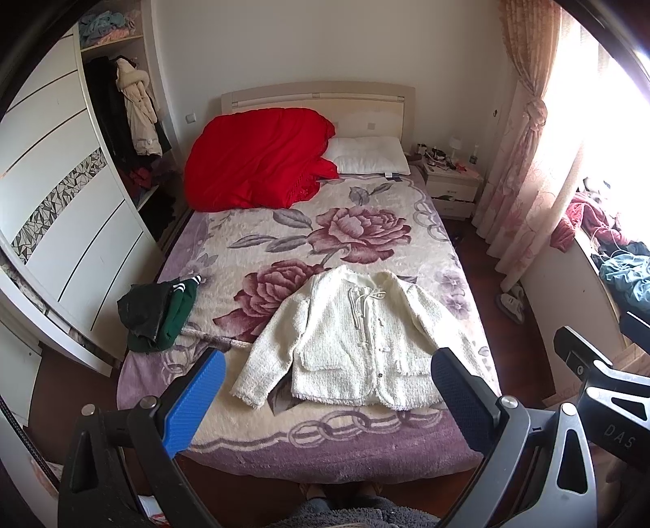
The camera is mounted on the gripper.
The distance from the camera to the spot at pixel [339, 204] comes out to 131.1 centimetres.
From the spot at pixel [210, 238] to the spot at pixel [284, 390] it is 88.0 centimetres.
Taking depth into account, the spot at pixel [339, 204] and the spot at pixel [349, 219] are 15.4 centimetres apart.
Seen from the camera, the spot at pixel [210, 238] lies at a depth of 116.7 centimetres.
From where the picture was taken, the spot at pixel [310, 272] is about 100.4 centimetres away.
